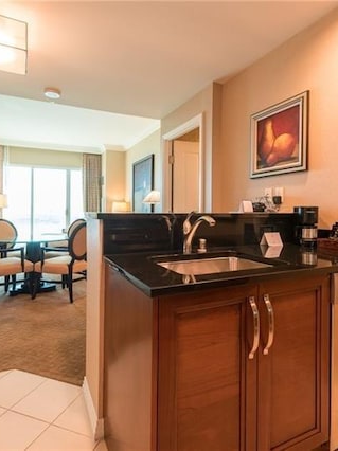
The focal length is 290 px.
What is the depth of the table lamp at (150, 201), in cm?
461.7
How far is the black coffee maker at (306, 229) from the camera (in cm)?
182.7
